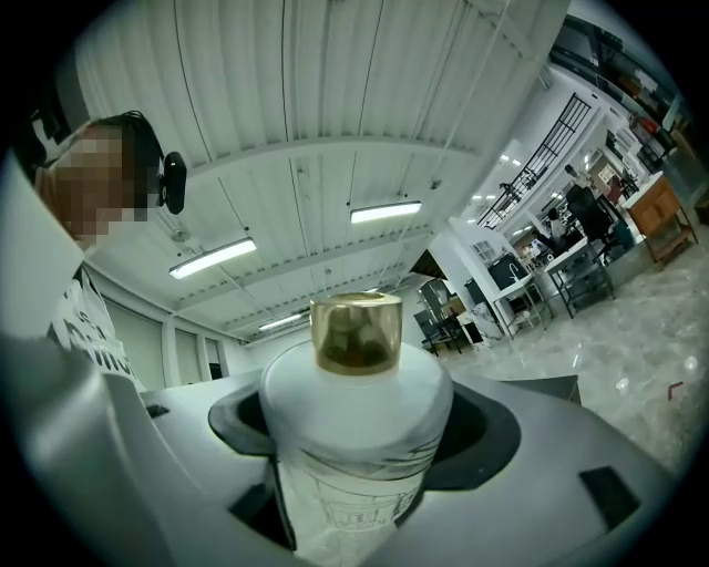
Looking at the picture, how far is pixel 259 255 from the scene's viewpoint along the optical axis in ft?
7.84

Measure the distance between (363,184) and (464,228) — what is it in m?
3.68

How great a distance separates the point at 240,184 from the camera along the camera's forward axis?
1366 mm

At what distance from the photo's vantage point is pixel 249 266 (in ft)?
8.14

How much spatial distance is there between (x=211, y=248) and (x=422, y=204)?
11.695ft

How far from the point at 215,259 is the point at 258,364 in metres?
4.42

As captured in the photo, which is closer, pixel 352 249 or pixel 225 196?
pixel 225 196

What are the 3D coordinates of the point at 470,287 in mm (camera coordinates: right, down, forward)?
(2535, 41, 3363)

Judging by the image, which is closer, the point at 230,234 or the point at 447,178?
the point at 230,234

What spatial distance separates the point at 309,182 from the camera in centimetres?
172.3

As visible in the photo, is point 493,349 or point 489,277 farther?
point 489,277

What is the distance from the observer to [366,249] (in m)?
3.22

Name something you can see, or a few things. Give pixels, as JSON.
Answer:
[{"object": "white bottle", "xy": [355, 432]}, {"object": "gold cap", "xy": [355, 329]}]

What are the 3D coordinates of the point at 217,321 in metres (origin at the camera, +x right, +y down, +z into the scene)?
(-3.552, 0.919, 3.469)

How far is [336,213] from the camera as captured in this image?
232.8 centimetres

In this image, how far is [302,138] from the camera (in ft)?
4.13

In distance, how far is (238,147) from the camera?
1054mm

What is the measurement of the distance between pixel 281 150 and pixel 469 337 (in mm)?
4001
